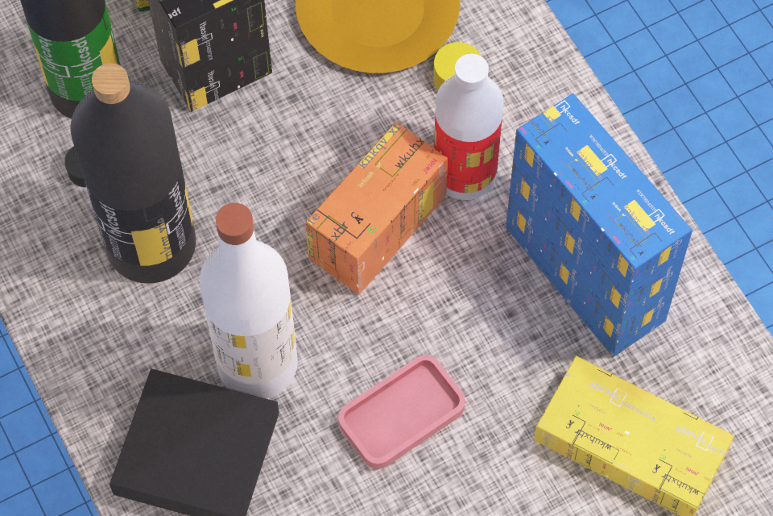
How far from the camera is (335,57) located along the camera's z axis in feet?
6.720

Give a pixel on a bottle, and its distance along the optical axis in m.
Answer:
(134, 176), 1.763 m

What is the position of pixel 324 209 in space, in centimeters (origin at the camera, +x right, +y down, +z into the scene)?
(-5.8, -4.5, 190.0)

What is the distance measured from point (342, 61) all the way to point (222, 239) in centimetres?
43.6

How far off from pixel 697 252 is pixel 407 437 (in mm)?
338

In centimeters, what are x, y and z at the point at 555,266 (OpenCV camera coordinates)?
(15.9, 0.8, 191.9)

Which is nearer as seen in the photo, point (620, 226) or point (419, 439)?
point (620, 226)

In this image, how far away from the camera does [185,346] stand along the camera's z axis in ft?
6.331

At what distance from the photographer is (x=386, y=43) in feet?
6.781

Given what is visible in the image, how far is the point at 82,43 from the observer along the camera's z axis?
1.910m

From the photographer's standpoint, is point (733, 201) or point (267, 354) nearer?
point (267, 354)

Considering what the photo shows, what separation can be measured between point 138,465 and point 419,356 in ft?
0.919

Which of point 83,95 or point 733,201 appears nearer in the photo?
point 83,95

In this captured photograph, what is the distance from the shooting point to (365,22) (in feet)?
6.816

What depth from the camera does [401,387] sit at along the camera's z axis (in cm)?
190.7

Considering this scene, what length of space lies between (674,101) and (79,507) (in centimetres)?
98.7

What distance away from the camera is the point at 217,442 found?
73.06 inches

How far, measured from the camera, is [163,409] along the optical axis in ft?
6.133
